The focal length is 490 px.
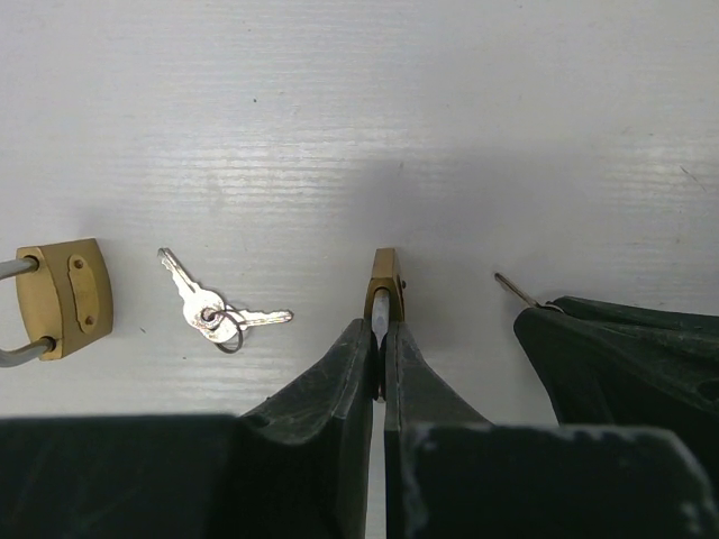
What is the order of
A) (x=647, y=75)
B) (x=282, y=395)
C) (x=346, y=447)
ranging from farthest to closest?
(x=647, y=75) > (x=282, y=395) > (x=346, y=447)

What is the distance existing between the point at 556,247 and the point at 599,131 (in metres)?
0.046

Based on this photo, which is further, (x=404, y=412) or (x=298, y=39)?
(x=298, y=39)

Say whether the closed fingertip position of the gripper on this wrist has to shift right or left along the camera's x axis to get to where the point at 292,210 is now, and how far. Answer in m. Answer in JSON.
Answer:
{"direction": "left", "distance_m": 0.032}

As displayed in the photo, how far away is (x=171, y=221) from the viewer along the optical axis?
186mm

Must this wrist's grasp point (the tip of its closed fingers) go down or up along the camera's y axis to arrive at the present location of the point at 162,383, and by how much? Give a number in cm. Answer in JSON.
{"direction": "down", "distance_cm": 2.6}

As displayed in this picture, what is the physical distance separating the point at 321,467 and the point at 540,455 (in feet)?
0.084

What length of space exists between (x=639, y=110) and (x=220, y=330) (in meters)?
0.180

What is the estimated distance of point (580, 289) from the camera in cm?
18.6

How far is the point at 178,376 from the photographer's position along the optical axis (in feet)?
0.640

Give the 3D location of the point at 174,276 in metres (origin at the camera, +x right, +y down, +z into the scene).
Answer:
(-0.069, 0.003, 0.189)

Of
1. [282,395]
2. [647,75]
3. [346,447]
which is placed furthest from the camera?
[647,75]

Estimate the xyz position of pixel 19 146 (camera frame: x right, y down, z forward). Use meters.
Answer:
(-0.121, -0.044, 0.184)

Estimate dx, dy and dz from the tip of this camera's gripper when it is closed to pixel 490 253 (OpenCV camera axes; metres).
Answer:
(0.043, -0.024, 0.036)

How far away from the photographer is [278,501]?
0.152ft

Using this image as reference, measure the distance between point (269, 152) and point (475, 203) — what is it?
3.11 inches

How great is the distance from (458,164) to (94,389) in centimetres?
16.5

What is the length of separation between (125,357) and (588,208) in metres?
0.188

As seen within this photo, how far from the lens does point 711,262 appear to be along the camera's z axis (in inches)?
7.20

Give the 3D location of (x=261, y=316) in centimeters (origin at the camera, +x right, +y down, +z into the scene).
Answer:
(-3.7, 1.8, 19.0)

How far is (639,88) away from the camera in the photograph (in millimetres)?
174

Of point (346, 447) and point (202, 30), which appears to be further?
point (202, 30)

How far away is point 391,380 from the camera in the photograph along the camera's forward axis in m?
0.095

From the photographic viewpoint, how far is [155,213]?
0.186m

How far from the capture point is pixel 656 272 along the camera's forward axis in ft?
0.604

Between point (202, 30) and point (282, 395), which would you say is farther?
point (202, 30)

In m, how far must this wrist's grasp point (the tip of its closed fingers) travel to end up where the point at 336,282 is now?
0.044
